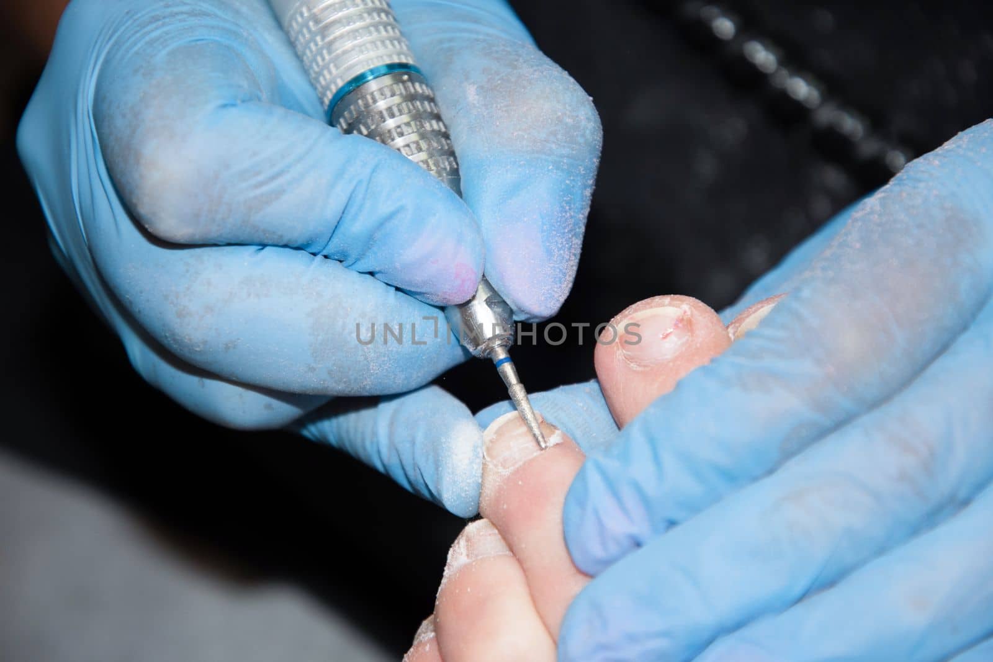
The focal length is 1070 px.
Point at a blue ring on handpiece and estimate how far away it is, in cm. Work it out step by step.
Location: (365, 79)
Endpoints: (328, 104), (415, 64)
Size in the image = √((415 - 328)² + (104 - 64)²) = 96 px
Actual size ≈ 1.7 cm
Depth = focal length · actual size / size in the image = 1070 · 1.7 / 96 = 18.9 cm
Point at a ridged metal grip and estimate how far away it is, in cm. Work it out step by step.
Location: (402, 122)
Endpoints: (355, 89), (461, 180)
Size in the image = √((461 - 355)² + (180 - 89)²) = 140 px
Actual size ≈ 2.5 cm
Depth = focal length · actual size / size in the image = 1070 · 2.5 / 140 = 19.1 cm
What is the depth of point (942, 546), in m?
0.157
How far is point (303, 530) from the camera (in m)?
0.274
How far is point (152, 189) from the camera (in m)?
0.171
